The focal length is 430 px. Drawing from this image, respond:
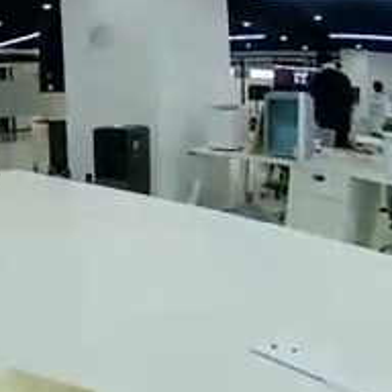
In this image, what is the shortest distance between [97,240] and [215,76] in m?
2.852

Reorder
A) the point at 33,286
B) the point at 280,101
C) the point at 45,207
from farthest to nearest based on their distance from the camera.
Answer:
the point at 280,101
the point at 45,207
the point at 33,286

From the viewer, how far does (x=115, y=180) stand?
307.7cm

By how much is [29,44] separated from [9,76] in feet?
1.872

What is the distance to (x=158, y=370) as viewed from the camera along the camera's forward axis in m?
0.541

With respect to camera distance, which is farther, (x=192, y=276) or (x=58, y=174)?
(x=58, y=174)

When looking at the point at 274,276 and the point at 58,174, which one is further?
the point at 58,174

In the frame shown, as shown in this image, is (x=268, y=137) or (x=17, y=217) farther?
(x=268, y=137)

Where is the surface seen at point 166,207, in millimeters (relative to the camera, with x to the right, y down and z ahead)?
(-95, 36, 1381)

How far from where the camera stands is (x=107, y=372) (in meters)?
0.524

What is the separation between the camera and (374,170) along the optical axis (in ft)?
7.966

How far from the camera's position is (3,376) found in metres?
0.437

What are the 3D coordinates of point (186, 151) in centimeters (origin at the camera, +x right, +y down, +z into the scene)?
(-6.0, -31.3, 311.4)

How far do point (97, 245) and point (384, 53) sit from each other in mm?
6833

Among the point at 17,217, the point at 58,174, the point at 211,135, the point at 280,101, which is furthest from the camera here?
the point at 58,174

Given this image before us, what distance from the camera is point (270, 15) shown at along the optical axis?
20.077 ft

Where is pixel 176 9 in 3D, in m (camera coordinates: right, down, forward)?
(-0.064, -1.442, 3.158)

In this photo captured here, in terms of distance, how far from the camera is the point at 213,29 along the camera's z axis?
3558 mm

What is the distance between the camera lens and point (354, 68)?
6.731m

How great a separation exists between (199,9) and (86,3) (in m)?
0.927

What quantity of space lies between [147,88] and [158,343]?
2.704m

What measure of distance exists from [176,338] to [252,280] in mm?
275

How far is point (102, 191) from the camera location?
1582 mm
